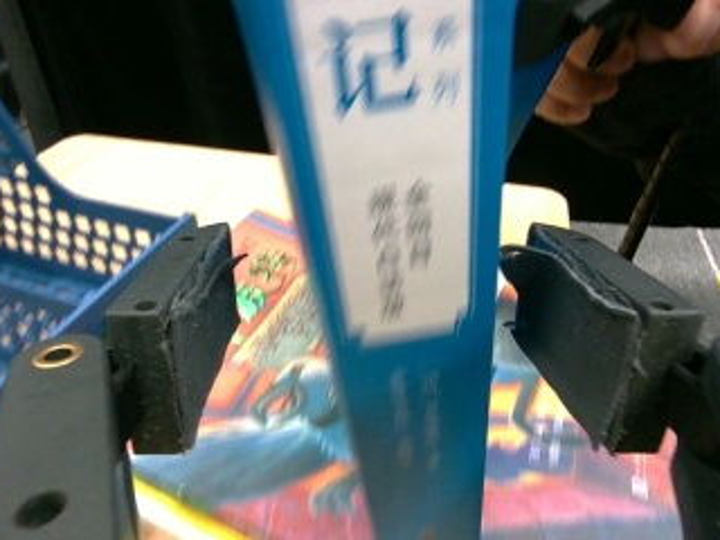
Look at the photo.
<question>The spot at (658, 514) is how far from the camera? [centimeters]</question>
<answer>Around 18.1 cm</answer>
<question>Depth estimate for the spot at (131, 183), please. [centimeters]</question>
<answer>Around 51.2 cm</answer>
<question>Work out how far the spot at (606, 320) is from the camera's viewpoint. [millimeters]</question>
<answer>Around 76 mm</answer>
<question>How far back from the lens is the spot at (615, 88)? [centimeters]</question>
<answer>Around 23.6 cm</answer>
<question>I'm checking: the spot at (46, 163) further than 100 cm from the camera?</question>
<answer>No</answer>
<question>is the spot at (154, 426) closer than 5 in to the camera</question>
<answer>Yes</answer>
